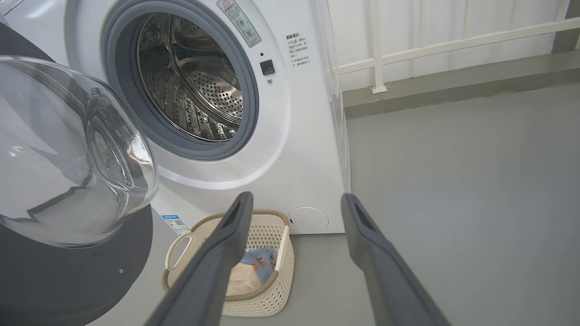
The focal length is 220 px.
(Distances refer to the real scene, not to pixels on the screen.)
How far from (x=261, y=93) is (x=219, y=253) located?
1.221 feet

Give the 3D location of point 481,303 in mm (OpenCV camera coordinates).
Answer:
(343, 249, 378)

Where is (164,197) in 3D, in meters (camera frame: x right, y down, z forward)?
(-0.349, 0.096, 0.623)

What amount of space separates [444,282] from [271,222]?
38.3 cm

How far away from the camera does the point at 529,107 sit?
2.613ft

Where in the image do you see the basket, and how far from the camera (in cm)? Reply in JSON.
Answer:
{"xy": [272, 294], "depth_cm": 41.7}

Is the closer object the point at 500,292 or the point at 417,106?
the point at 500,292

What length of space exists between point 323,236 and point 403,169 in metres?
0.353

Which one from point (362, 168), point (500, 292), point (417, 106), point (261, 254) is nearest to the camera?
point (500, 292)

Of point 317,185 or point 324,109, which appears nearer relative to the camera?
point 324,109

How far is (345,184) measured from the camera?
0.484 m

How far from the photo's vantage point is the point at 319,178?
18.52 inches

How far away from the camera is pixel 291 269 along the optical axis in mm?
497

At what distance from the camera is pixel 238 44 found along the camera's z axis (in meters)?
0.363

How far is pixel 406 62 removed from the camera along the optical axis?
42.65 inches

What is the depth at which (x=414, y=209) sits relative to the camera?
0.582 m

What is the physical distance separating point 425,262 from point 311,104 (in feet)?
1.343

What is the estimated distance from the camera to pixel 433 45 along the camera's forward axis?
97.9 centimetres
